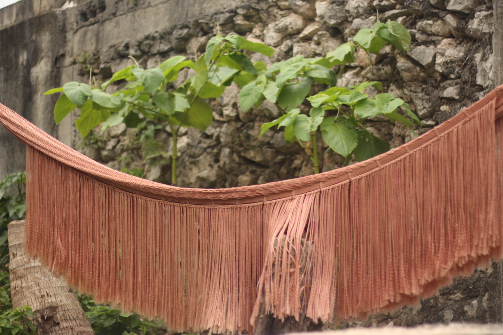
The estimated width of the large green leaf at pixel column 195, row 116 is 14 cm.
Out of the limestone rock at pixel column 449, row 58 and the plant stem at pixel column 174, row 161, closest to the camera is the limestone rock.
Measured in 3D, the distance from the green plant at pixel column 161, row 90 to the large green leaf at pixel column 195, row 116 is 20 cm.
